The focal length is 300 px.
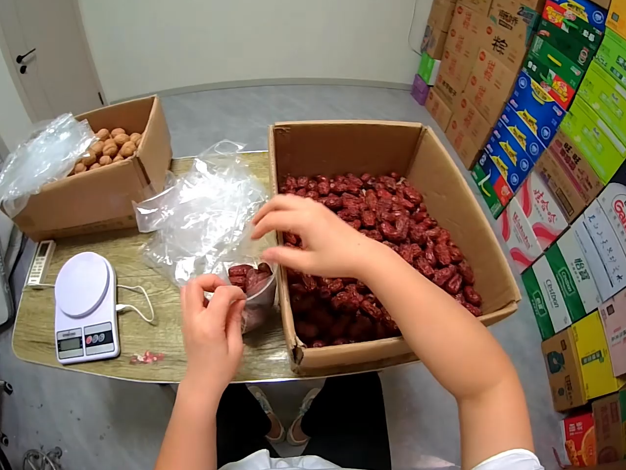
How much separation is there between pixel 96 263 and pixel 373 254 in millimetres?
508

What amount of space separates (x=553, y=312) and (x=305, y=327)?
4.667 feet

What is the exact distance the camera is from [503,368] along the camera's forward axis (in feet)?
0.83

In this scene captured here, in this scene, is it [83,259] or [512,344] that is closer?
[83,259]

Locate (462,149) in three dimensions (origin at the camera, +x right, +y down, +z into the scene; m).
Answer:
(1.108, -0.639, 1.971)

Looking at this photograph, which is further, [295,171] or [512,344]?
[512,344]

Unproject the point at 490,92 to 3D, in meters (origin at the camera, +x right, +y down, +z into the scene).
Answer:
(1.150, -0.929, 1.546)

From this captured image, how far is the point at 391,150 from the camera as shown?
0.64m

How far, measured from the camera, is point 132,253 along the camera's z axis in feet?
1.78

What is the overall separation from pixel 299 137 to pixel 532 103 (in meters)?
1.48

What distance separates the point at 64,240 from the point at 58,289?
0.533ft

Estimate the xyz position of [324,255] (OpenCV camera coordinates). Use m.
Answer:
(0.012, 0.021, 0.308)

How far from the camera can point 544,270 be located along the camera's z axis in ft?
3.98

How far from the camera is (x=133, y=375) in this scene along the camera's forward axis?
409mm

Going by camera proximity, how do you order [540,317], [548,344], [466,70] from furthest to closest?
[466,70], [540,317], [548,344]

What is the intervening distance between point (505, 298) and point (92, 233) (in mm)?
805

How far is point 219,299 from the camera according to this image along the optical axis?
29.2 cm

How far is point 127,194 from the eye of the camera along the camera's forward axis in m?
0.49

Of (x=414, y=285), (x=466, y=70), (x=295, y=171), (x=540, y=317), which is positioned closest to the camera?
(x=414, y=285)

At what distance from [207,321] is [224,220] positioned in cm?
29.9

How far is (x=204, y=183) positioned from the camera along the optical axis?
0.60 meters

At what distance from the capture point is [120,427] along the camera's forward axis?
925 millimetres

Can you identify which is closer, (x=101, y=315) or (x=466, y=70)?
(x=101, y=315)
